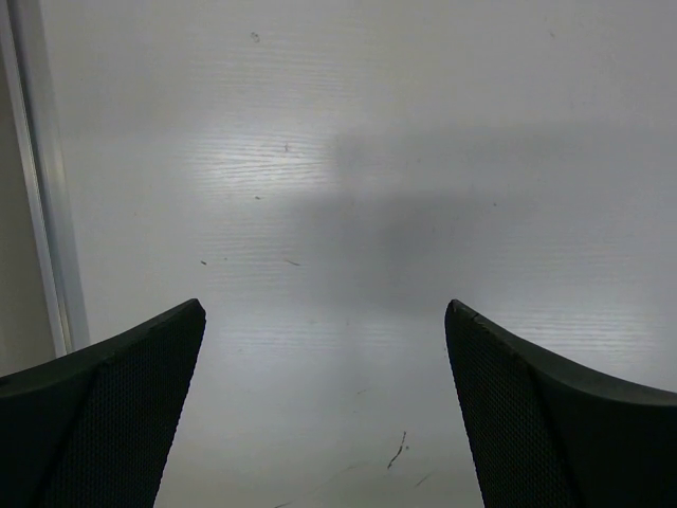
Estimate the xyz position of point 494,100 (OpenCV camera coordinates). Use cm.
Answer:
(11.6, -11.7, 30.7)

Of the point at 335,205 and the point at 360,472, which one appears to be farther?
the point at 360,472

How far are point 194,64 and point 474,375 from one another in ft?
0.968

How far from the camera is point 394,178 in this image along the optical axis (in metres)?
0.320

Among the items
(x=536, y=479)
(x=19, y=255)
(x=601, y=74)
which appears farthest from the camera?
(x=19, y=255)

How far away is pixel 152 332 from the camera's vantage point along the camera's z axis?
0.109 meters

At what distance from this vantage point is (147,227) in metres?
0.329

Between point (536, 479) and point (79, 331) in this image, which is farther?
point (79, 331)

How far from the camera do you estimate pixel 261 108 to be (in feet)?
1.016

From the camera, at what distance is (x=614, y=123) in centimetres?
31.0

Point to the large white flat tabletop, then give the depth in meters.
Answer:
(423, 159), 0.317 meters

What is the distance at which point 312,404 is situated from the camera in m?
0.361

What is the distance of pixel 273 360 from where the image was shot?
13.88 inches

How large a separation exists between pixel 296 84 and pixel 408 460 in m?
0.332

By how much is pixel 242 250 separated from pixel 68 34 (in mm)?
201

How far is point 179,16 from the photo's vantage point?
0.297m

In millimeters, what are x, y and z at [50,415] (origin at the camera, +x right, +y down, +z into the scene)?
(-49, 27, 70)

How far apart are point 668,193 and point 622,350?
133 mm
